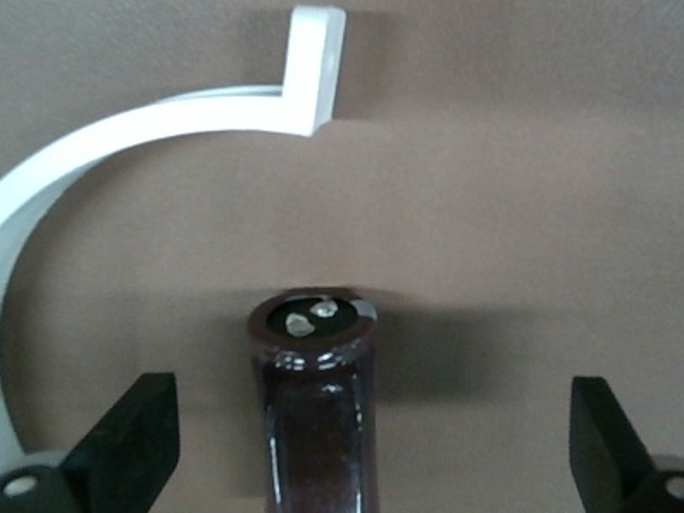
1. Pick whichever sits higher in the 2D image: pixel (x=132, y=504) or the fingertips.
The fingertips
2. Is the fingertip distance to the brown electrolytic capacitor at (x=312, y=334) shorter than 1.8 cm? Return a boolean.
False
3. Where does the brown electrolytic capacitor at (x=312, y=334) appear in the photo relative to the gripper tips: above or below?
Above
